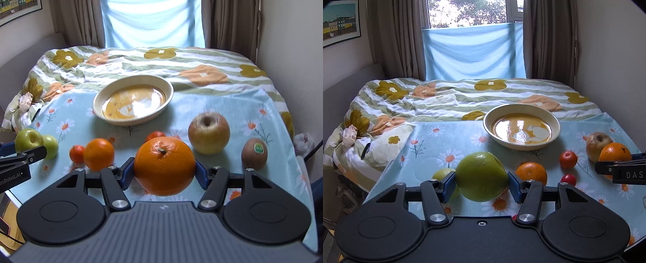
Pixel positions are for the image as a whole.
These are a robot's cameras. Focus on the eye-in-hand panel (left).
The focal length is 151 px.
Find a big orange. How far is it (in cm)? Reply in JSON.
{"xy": [164, 166], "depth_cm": 10.9}
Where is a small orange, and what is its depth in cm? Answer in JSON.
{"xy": [98, 154], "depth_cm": 22.6}
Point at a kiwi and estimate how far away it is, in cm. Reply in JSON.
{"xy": [254, 154], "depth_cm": 21.1}
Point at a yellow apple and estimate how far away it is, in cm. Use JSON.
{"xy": [209, 133], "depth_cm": 22.5}
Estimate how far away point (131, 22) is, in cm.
136.0
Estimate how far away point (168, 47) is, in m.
1.199
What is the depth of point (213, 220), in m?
0.046
